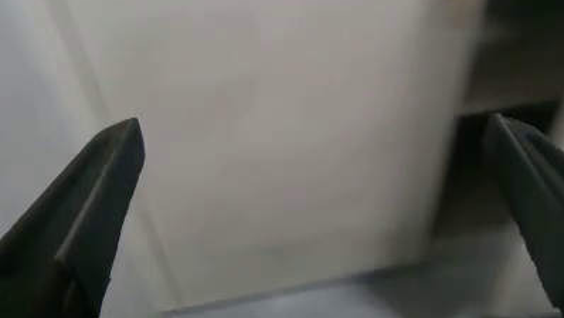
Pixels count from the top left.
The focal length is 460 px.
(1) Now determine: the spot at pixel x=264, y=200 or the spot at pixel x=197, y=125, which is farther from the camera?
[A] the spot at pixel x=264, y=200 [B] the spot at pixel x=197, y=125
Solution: A
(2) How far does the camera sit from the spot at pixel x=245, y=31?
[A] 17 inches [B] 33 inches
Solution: A
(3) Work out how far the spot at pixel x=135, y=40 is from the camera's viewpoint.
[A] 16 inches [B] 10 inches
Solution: A
